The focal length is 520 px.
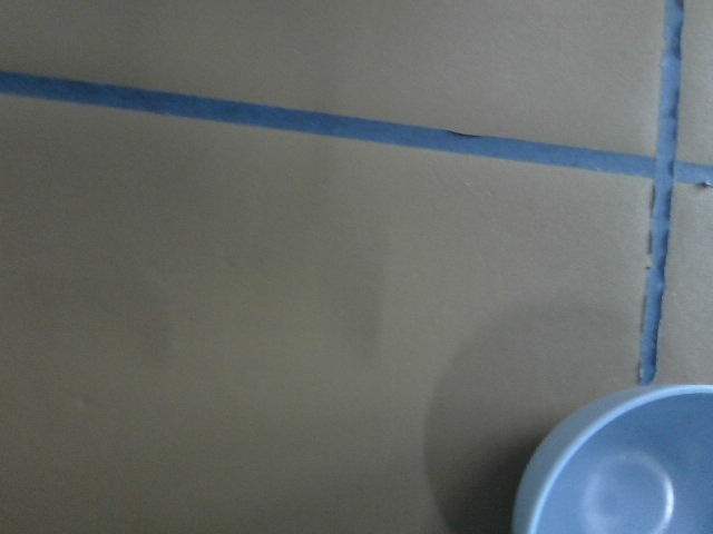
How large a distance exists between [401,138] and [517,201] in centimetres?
6.2

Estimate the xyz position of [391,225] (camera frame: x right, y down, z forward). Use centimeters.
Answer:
(1.6, -2.1, 24.1)

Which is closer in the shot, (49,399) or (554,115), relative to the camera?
(49,399)

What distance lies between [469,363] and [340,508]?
0.089 meters

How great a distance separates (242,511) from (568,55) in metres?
0.258

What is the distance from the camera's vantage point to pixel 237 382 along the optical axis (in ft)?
0.771

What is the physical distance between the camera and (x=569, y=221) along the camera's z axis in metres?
0.246

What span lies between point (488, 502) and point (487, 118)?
0.179m

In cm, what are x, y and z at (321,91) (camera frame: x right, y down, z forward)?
(-1.6, -8.1, 23.5)

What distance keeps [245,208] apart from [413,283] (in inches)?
3.33

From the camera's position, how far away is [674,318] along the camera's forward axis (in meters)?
0.249

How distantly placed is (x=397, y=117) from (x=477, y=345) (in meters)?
0.112

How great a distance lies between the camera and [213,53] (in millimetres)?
231

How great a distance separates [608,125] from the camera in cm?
24.6

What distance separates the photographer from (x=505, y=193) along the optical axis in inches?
9.59

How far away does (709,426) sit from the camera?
21.7cm

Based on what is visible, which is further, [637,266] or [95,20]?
[637,266]

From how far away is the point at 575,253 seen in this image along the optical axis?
0.246 metres

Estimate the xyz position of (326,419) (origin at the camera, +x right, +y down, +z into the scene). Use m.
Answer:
(-0.014, 0.069, 0.238)

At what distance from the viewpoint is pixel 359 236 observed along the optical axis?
0.789 ft
